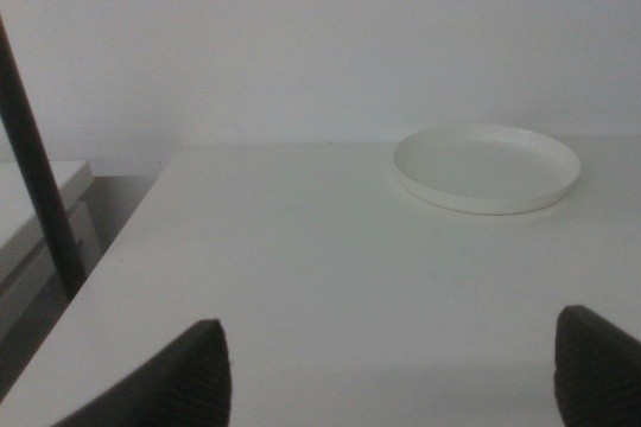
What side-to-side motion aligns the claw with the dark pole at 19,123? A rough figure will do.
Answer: left 26 cm
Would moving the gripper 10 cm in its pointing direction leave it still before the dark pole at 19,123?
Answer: yes
